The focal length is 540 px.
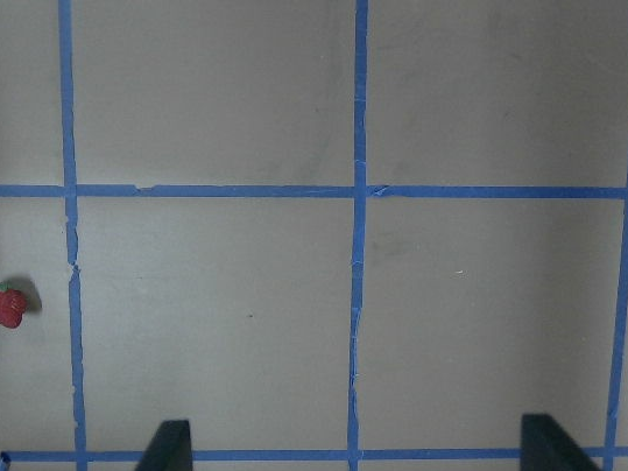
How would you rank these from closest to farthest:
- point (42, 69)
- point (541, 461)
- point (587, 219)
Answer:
point (541, 461)
point (42, 69)
point (587, 219)

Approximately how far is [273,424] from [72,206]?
0.256 meters

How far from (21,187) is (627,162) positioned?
511mm

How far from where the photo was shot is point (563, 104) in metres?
0.454

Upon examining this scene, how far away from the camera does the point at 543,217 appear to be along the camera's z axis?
0.466 meters

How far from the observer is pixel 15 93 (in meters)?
0.439

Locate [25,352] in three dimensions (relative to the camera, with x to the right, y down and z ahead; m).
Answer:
(-0.250, 0.101, 0.466)

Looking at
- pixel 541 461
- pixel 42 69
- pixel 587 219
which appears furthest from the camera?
pixel 587 219

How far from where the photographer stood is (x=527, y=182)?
1.516ft

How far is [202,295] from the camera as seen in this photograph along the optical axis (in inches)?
18.32

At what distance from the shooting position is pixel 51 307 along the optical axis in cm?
46.2

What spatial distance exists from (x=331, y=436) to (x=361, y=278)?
0.482ft

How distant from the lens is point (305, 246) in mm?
463

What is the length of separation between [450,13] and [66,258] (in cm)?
37.8

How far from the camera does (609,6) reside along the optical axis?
445 millimetres

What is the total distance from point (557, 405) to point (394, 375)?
15.2 centimetres

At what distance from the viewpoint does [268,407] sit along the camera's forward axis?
48.0 cm

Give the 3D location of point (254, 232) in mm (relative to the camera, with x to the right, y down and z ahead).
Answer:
(-51, -2, 460)

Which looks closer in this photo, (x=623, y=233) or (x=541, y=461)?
(x=541, y=461)

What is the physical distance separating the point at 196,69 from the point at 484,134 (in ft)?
0.803

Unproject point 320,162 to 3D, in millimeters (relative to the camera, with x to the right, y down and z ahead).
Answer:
(6, -61, 454)

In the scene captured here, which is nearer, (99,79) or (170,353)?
(99,79)
